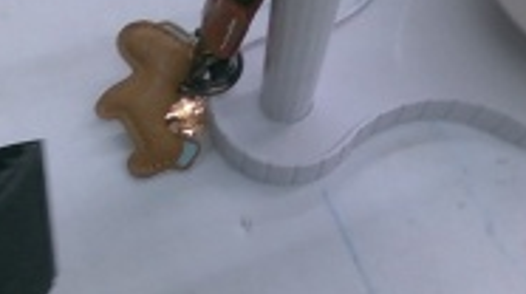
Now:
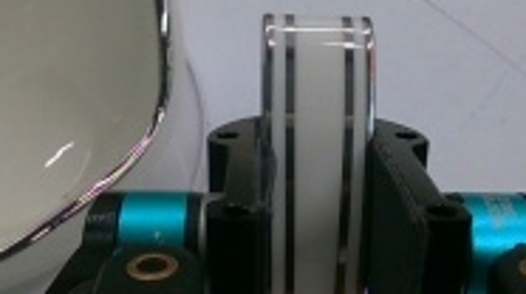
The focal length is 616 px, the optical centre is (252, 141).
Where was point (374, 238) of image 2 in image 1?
on the gripper
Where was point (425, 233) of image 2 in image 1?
on the gripper
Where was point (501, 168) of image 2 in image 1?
out of view
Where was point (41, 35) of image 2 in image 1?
out of view
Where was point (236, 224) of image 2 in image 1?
on the gripper
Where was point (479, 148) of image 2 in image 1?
out of view
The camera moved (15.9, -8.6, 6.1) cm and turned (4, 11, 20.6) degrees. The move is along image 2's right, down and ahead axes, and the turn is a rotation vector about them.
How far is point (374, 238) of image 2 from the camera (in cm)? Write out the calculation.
Match in image 1: it moves with the camera, so can't triangulate
Depth by eye ≈ 8.6 cm
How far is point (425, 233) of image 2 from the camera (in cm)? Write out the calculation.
Match in image 1: it moves with the camera, so can't triangulate
Depth by eye ≈ 6.9 cm
